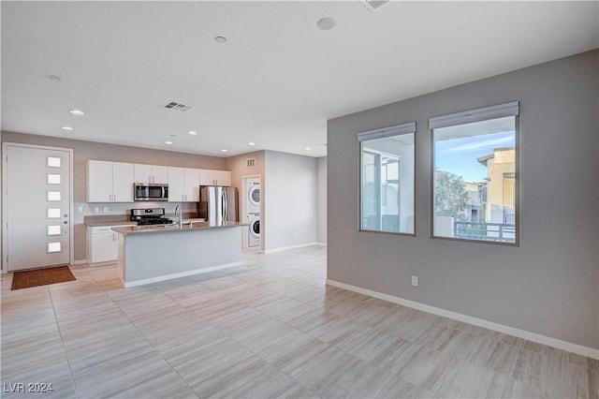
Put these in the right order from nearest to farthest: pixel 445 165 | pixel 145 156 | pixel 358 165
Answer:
pixel 445 165, pixel 358 165, pixel 145 156

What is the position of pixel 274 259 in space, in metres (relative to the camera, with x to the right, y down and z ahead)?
(-0.55, 1.33, 6.47)

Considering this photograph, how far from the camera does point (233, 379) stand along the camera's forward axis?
220 cm

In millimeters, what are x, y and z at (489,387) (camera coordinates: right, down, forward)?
(1369, 1349, 2105)

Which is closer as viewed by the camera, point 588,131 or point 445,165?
point 588,131

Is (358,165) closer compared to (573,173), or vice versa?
(573,173)

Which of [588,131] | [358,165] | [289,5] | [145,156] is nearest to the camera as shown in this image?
[289,5]

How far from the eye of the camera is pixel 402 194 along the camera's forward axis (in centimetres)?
380

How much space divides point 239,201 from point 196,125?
131 inches

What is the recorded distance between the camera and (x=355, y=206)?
13.9ft

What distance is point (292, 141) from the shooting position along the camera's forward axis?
6.29 meters

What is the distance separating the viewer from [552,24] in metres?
2.14

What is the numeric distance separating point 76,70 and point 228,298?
3079 mm

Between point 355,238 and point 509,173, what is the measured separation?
2023 millimetres

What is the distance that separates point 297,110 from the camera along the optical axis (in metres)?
4.12

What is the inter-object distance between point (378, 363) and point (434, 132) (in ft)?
8.43

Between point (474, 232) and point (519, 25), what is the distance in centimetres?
194

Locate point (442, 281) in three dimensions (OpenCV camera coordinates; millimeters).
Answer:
(1637, 939, 3359)

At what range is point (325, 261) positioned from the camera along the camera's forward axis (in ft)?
20.6

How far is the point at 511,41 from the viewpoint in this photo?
2361mm

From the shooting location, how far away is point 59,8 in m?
1.95

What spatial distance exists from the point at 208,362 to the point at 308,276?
9.20ft

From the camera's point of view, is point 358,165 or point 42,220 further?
point 42,220
